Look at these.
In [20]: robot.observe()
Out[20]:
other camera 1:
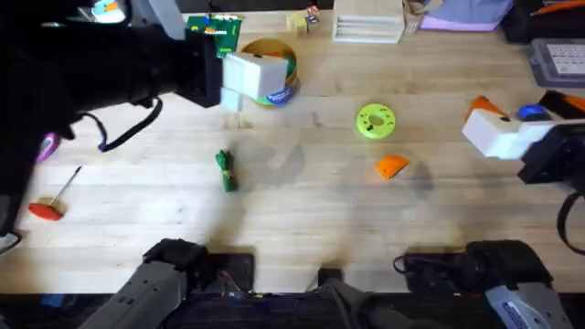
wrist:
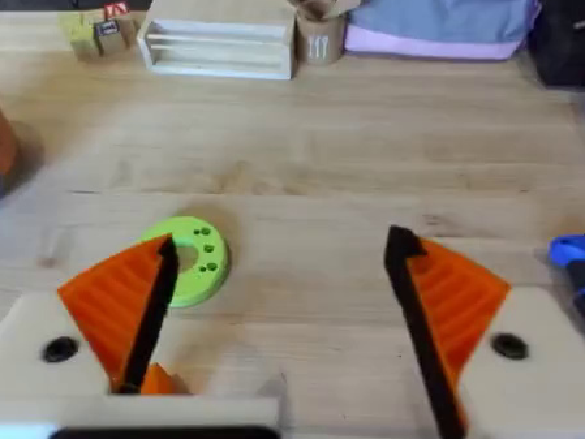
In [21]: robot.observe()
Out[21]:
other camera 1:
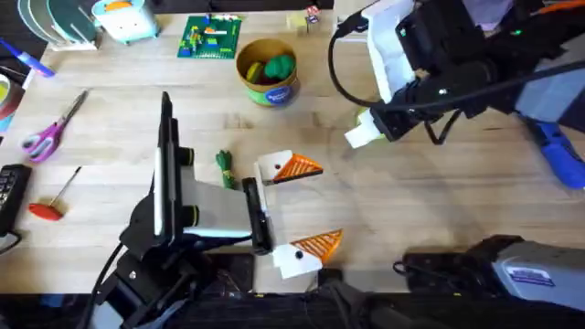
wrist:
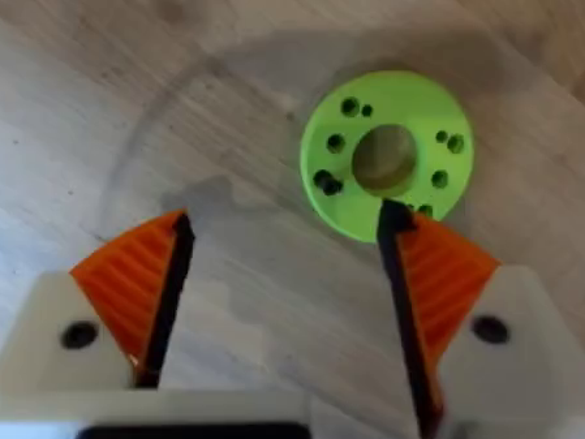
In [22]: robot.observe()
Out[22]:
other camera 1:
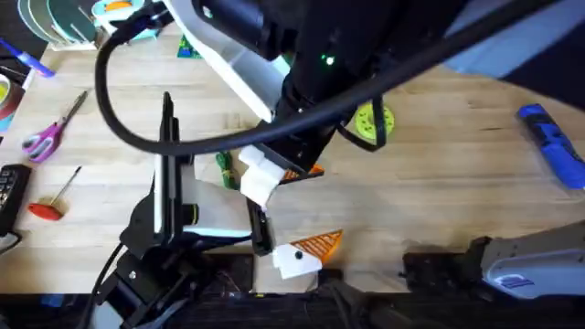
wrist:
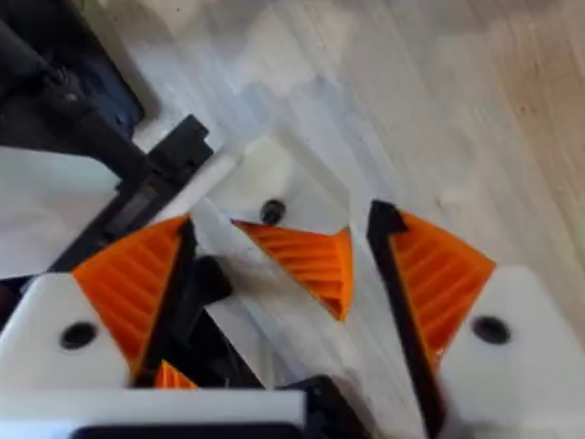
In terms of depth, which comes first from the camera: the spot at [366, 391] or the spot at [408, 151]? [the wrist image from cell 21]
the spot at [408, 151]
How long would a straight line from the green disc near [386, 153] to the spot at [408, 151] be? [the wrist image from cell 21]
approx. 12mm
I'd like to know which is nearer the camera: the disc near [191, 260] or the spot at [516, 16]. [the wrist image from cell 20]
the disc near [191, 260]
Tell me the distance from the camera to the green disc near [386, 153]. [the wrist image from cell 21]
approx. 264mm
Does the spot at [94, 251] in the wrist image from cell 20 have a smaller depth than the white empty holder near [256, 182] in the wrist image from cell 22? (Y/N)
N
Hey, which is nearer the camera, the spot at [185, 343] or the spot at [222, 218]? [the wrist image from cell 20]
the spot at [185, 343]
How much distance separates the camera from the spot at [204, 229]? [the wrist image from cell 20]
approx. 459mm
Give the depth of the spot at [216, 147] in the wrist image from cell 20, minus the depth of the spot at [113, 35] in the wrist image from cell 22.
175mm
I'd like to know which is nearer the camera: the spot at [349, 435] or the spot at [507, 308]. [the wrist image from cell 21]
the spot at [507, 308]
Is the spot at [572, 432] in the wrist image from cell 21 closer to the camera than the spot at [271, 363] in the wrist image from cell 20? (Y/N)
Y
